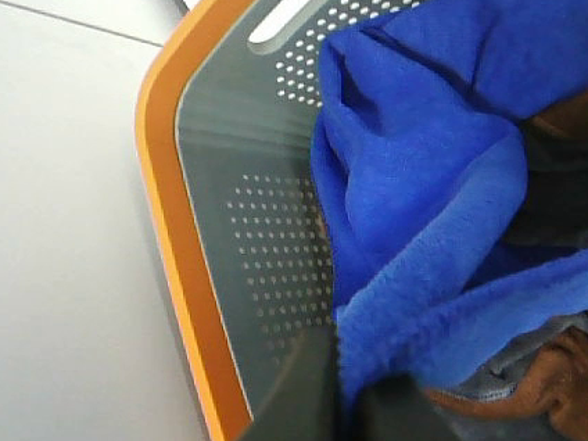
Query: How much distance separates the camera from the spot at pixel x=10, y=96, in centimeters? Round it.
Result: 49 cm from the camera.
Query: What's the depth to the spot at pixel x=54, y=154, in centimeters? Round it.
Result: That's 48 cm.
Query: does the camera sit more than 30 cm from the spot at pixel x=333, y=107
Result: Yes
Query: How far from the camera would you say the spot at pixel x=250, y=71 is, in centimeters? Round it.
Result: Its depth is about 45 cm.
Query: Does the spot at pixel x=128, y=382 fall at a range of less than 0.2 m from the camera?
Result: No
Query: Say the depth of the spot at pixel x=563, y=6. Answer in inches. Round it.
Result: Its depth is about 15 in.
